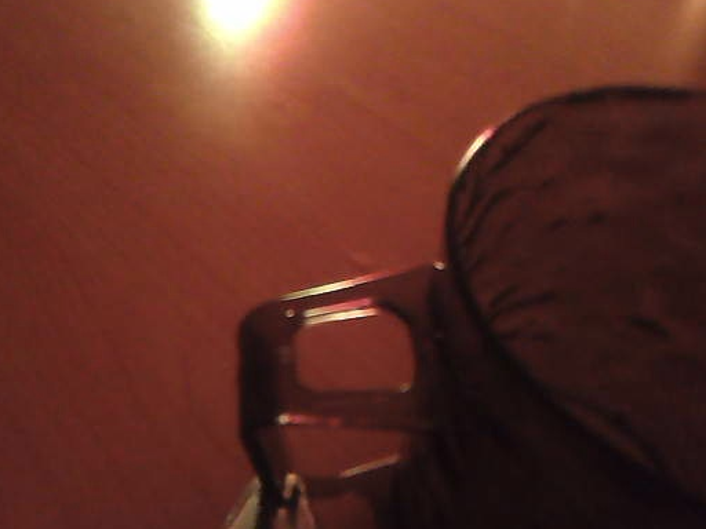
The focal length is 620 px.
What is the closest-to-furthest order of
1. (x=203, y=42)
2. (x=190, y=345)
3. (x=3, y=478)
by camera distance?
(x=3, y=478) → (x=190, y=345) → (x=203, y=42)

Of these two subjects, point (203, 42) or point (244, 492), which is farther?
point (203, 42)

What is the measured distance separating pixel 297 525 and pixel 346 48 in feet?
0.920

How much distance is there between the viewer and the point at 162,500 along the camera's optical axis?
0.142m

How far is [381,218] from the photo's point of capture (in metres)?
0.230

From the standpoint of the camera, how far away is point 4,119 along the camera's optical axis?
22.7 cm

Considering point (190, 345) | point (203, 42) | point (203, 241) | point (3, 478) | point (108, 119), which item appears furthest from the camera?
point (203, 42)

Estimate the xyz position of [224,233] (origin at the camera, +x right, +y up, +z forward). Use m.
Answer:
(-0.043, 0.010, 0.208)

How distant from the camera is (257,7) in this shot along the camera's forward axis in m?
0.338

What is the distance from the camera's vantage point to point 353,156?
0.837ft

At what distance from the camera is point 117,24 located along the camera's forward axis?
0.967 feet

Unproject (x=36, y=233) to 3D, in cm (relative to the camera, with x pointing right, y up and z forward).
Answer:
(-9.8, 1.0, 19.1)

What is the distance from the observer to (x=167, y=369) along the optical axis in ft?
0.548

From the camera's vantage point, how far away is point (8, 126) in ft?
0.739

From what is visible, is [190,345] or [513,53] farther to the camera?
[513,53]

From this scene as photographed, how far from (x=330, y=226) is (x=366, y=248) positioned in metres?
0.016

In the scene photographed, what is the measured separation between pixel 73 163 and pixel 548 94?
23.6cm

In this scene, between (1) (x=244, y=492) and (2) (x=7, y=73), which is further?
(2) (x=7, y=73)

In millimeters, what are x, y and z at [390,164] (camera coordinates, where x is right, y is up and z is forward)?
(15, 41, 255)

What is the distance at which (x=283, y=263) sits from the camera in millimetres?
204

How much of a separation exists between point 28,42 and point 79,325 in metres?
0.164
